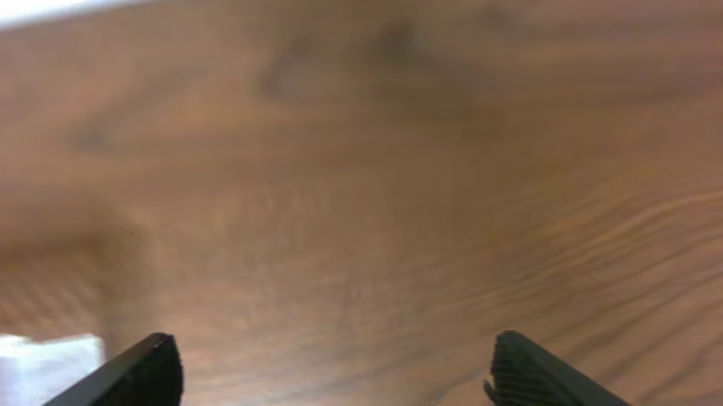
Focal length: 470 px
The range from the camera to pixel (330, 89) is 33 centimetres.
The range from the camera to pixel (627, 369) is 32 centimetres.
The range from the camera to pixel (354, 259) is 32 centimetres.
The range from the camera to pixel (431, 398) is 31 centimetres.
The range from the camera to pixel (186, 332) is 31 centimetres.
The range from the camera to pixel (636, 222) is 33 centimetres.
